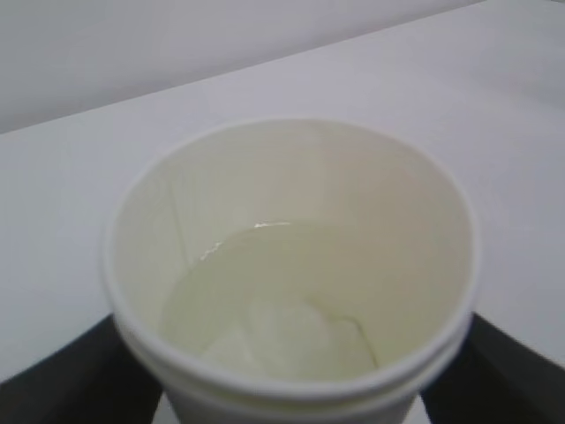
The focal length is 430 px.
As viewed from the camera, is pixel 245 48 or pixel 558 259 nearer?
pixel 558 259

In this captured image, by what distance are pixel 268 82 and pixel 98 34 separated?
0.456 feet

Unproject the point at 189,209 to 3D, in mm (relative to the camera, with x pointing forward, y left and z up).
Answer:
(110, 24, -3)

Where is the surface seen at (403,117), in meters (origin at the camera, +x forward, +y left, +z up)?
(0.328, -0.091, 0.060)

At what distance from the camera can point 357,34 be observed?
0.514 metres

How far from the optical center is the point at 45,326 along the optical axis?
0.172 metres

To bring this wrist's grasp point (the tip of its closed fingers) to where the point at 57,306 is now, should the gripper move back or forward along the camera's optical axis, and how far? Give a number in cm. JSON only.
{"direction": "forward", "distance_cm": 5.9}

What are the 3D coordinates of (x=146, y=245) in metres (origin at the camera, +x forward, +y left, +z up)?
(0.095, 0.030, -0.010)

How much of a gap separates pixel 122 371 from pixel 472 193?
220 millimetres

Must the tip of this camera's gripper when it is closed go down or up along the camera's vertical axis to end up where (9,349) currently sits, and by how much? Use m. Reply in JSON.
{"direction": "down", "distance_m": 0.025}

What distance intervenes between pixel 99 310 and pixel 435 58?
39.4cm

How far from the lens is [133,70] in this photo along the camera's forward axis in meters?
0.355

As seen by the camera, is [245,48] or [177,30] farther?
[245,48]

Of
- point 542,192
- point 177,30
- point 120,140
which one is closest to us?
point 542,192

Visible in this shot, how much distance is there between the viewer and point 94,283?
0.623ft

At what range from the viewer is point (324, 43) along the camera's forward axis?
486mm

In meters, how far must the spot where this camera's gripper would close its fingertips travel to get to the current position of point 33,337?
0.110

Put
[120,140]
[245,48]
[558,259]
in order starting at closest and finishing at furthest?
[558,259], [120,140], [245,48]

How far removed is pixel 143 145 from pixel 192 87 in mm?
101

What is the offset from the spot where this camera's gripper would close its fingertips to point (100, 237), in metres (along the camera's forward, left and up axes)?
(0.094, 0.092, 0.012)

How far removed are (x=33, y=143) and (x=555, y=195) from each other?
32.3 centimetres

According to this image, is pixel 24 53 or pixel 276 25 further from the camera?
pixel 276 25

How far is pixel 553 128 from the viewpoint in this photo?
1.038 feet

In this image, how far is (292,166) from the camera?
0.407 ft

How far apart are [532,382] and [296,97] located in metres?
0.310

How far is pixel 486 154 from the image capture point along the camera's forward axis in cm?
28.6

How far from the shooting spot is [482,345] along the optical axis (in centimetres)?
8.2
